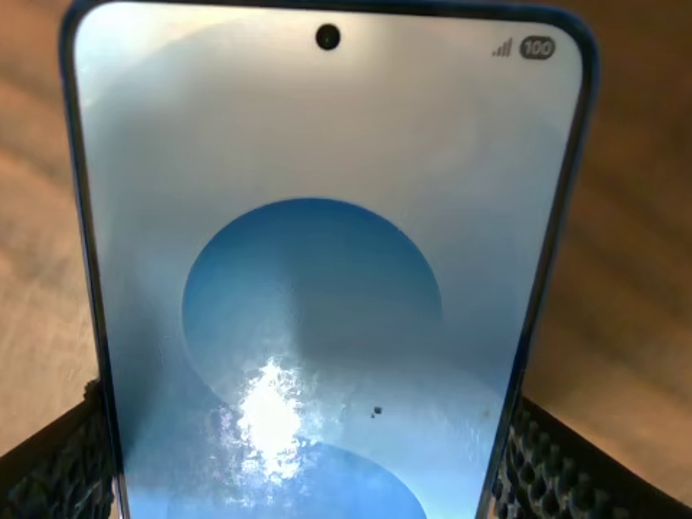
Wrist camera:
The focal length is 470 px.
[request] What's the distance from the claw tips to the phone at pixel <326, 144> in cm?
[reply] 6 cm
